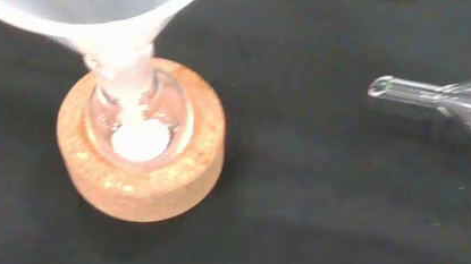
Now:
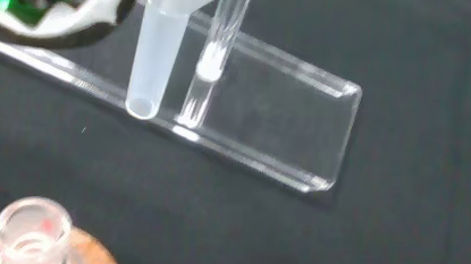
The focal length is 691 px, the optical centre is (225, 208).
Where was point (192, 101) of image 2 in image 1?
out of view
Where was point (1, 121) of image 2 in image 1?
out of view
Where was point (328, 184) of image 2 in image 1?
out of view
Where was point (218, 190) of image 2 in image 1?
[296, 7]
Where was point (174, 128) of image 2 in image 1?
out of view
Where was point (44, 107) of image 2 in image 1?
out of view
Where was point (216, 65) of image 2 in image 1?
out of view
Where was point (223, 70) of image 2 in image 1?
out of view
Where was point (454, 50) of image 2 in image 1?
out of view
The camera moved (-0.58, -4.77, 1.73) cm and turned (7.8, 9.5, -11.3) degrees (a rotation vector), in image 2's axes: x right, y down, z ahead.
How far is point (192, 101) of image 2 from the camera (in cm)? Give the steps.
Same point in image 1: out of view, so can't triangulate
Estimated depth ≈ 43.3 cm
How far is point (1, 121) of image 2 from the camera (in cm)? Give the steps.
Same point in image 1: out of view, so can't triangulate
Estimated depth ≈ 38.4 cm
